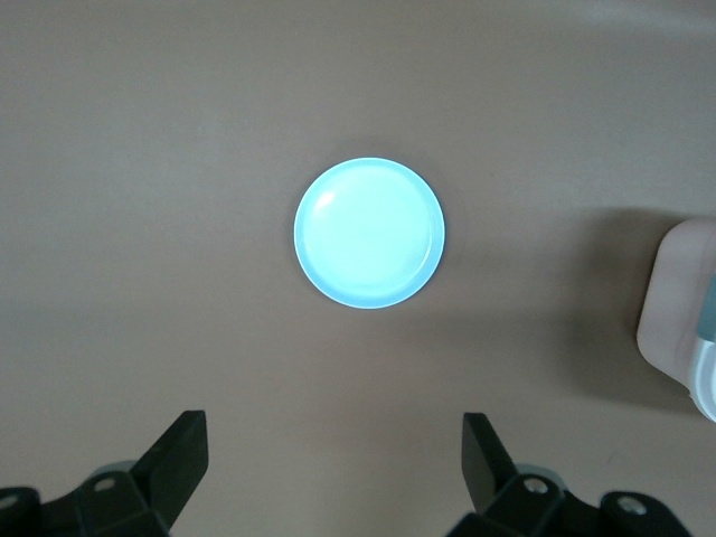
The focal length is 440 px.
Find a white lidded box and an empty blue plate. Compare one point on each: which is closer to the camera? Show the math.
White lidded box: pixel (679, 323), depth ~ 47.3 cm
Empty blue plate: pixel (370, 231), depth ~ 54.5 cm
Comparison: 47.3 < 54.5
Closer: white lidded box
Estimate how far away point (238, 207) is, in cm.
54.9
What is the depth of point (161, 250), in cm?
55.6
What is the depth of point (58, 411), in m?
0.585
